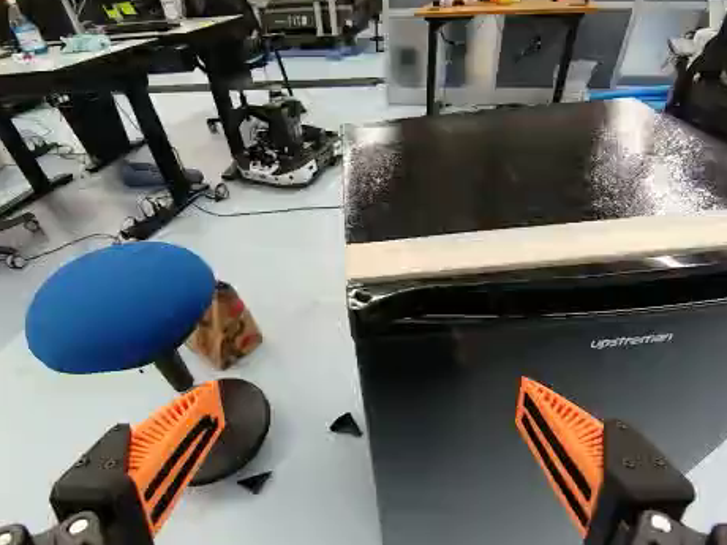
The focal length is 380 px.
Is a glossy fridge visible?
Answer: Yes.
